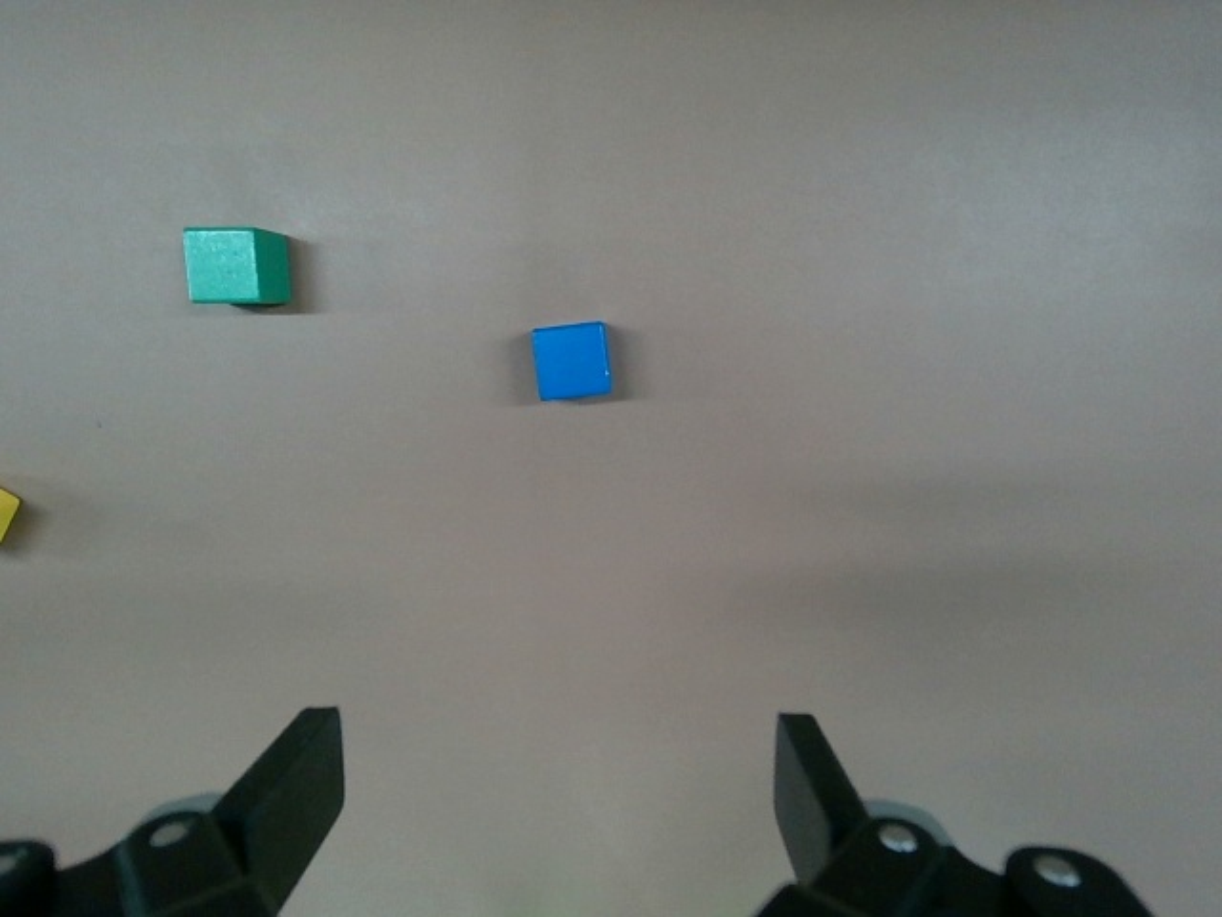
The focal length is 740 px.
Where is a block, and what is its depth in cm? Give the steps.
Location: (235, 262)
Endpoints: (236, 228), (236, 304)
Apparent size = 304 - 228 = 76 px
Actual size ≈ 5.0 cm
Depth = focal length * actual size / apparent size = 740 * 5.0 / 76 = 48.7 cm
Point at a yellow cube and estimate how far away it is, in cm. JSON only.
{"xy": [10, 501], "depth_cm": 56.7}
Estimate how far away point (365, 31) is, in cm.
51.4
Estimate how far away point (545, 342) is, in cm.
50.2
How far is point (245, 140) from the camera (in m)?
0.527
